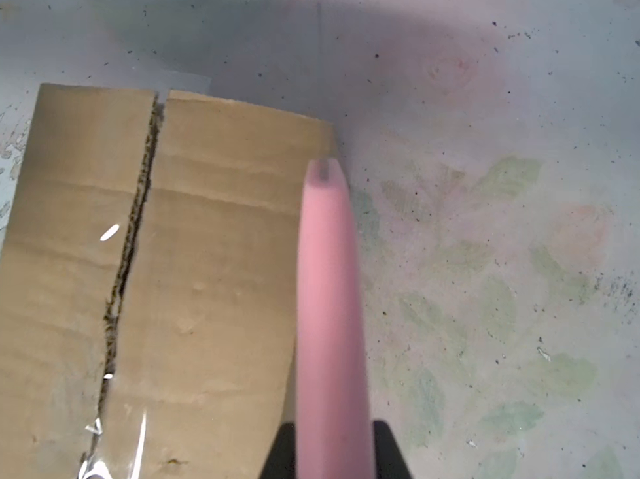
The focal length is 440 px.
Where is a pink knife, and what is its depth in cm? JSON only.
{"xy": [328, 300], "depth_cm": 7.2}
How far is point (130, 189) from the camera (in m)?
0.181
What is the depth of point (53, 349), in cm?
17.5
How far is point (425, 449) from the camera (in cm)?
31.9
